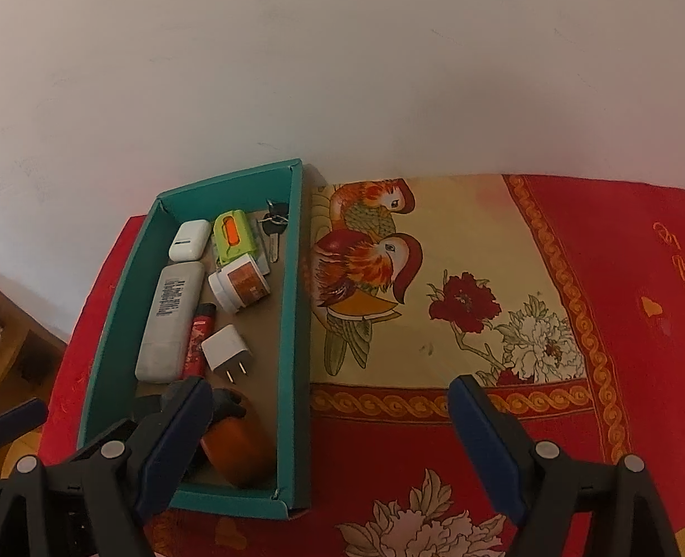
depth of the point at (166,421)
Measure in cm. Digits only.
7.9
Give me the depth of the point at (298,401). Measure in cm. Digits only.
21.4
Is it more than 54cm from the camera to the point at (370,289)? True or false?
false
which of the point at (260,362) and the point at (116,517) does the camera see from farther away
point at (260,362)
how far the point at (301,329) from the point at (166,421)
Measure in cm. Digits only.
17.6
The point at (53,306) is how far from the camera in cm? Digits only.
68.4
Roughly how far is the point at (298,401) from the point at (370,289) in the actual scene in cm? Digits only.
12.8
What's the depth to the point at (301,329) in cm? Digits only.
25.4
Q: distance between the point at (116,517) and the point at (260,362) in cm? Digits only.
23.4
